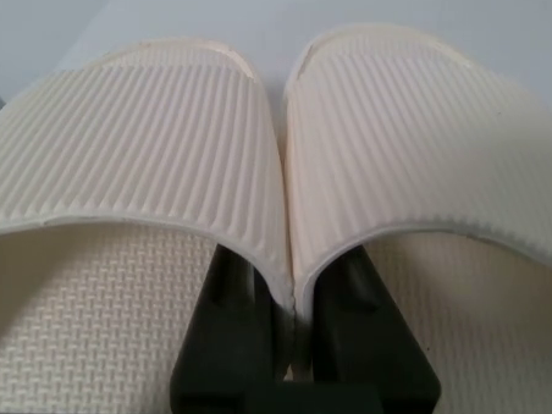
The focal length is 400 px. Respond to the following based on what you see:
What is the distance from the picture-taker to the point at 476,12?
333 millimetres

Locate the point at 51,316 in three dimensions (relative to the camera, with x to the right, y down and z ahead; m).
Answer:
(-0.070, 0.035, 0.120)

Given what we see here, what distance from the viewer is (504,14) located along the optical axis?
331 millimetres

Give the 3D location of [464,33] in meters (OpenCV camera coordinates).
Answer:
(0.148, -0.137, 0.322)

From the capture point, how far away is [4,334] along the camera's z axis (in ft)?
0.394

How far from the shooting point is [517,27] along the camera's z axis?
32.1 cm

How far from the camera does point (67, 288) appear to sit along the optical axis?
123 millimetres

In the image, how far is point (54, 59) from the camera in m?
0.627

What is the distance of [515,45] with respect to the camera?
1.018ft

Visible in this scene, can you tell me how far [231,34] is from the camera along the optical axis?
0.354 m

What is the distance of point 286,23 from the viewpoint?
0.352 m

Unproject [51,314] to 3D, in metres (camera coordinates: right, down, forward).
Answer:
(-0.071, 0.034, 0.121)

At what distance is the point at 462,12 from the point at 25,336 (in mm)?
373

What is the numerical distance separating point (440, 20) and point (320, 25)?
0.097 metres
